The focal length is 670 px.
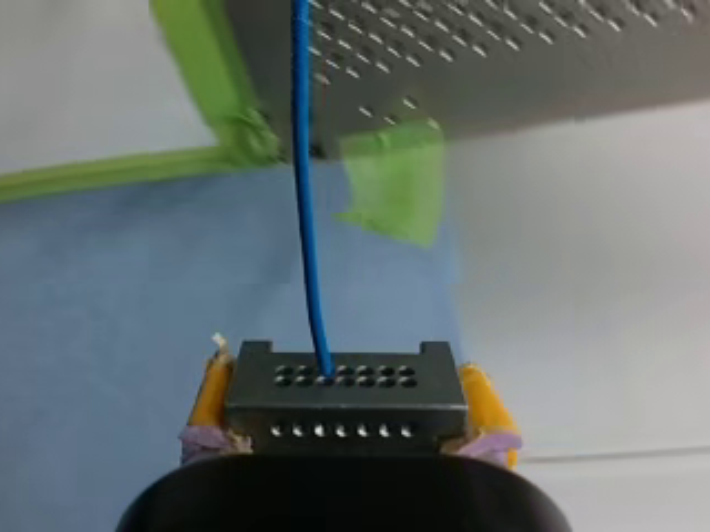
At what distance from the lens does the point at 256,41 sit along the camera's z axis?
1.375 ft

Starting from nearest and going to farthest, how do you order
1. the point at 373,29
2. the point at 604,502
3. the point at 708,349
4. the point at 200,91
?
the point at 373,29
the point at 200,91
the point at 708,349
the point at 604,502

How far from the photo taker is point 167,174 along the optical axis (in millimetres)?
515

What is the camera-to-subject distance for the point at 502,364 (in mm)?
785

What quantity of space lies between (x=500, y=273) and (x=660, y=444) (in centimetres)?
31.9

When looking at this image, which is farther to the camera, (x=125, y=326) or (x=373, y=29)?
(x=125, y=326)

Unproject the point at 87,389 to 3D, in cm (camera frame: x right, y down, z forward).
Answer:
(-27.6, 12.7, 68.1)

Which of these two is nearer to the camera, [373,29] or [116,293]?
[373,29]

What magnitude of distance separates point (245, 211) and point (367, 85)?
0.188 metres

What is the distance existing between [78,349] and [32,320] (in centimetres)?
5.2

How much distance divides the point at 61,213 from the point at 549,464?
2.104 ft

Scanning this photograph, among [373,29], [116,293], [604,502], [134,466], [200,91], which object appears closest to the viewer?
[373,29]

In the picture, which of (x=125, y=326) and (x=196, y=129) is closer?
(x=196, y=129)

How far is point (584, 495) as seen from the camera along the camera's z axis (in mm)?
826

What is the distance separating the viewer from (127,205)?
57.6 centimetres

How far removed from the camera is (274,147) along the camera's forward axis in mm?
478

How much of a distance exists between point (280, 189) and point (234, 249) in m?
0.096

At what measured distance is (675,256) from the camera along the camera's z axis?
68.1cm

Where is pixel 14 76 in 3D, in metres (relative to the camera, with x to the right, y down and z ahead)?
(-0.229, -0.127, 0.448)

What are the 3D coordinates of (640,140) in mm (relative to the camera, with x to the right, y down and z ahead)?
(247, -108, 591)

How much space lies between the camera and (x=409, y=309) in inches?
26.31

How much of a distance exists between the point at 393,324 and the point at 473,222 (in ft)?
0.424

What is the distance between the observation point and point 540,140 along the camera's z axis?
59.5 centimetres
